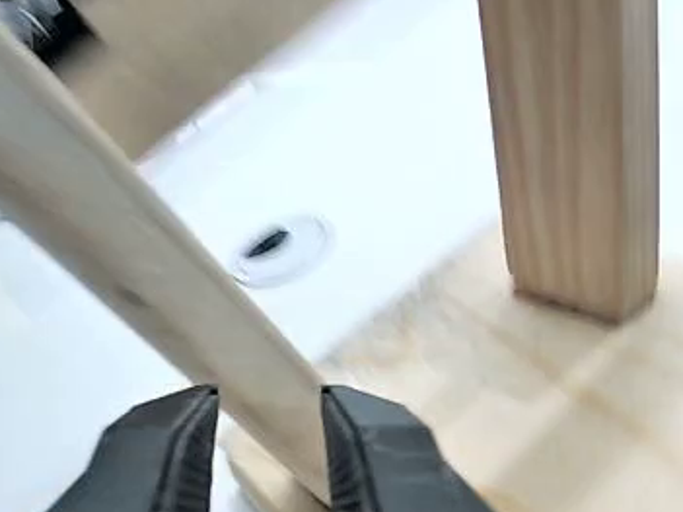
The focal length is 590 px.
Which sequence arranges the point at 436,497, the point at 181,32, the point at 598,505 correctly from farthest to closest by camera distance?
the point at 598,505
the point at 181,32
the point at 436,497

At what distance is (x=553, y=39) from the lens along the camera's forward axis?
143mm

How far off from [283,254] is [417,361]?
14.2cm

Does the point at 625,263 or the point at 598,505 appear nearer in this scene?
the point at 598,505

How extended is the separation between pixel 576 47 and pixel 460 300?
76 millimetres

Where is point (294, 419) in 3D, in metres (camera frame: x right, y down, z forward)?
(-0.008, 0.030, 0.107)

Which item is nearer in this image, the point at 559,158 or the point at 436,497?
the point at 436,497

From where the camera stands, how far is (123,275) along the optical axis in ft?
0.297

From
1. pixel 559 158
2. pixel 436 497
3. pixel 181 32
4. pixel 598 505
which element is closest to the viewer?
pixel 436 497

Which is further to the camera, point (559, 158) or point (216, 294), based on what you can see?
point (559, 158)

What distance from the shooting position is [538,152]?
158mm

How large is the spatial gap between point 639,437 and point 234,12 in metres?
0.119

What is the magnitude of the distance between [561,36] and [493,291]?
0.074 m

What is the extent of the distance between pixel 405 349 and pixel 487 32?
0.084 metres

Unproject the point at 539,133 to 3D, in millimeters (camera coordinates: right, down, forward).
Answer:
(46, -28, 156)

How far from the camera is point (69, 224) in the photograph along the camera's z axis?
84 mm

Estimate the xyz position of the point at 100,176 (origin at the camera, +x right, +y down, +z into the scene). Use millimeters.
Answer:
(-35, -12, 84)

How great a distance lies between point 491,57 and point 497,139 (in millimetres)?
20

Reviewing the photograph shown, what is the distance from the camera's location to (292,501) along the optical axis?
13.3 cm

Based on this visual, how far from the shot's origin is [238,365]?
98 mm

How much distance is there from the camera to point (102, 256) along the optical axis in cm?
8.8

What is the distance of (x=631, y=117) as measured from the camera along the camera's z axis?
0.142 metres

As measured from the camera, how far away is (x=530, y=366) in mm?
161
